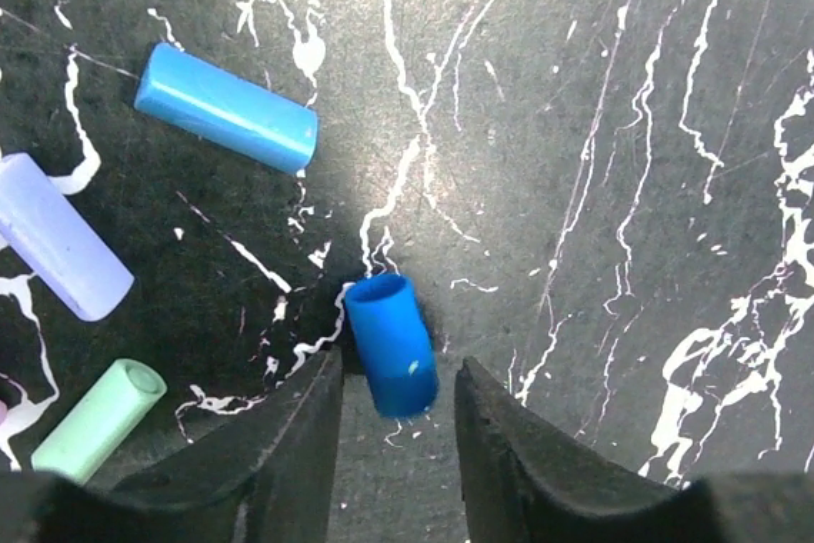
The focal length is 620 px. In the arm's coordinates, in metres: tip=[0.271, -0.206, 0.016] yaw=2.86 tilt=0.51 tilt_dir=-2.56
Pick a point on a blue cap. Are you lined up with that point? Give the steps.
Blue cap: at (382, 306)
Where the gripper would land: (394, 369)
Error right in the image ≈ -0.005 m
Error up in the image ≈ 0.022 m
Image right, in the arm's axes = (cos(yaw), sin(yaw)) = (cos(2.86), sin(2.86)) = (-0.961, 0.278)
Image up, in the arm's axes = (-sin(yaw), cos(yaw)) = (-0.278, -0.961)
Move = error right × image right + error up × image up = -0.005 × (-0.961, 0.278) + 0.022 × (-0.278, -0.961) = (-0.001, -0.023) m
New position = tip + move = (0.271, -0.206) + (-0.001, -0.023) = (0.270, -0.229) m
Distance to move = √((-0.001)² + (-0.023)²) = 0.023 m
Lined up (within 0.02 m)? 0.023 ≥ 0.02, so no
